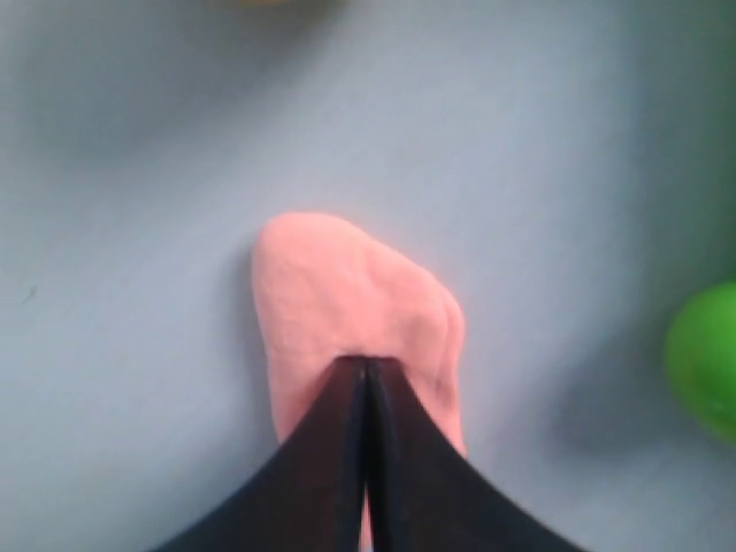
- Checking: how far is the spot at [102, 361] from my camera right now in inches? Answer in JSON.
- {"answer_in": 5.5}
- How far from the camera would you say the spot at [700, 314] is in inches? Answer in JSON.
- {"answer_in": 4.2}
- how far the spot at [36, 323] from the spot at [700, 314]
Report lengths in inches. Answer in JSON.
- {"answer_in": 5.8}
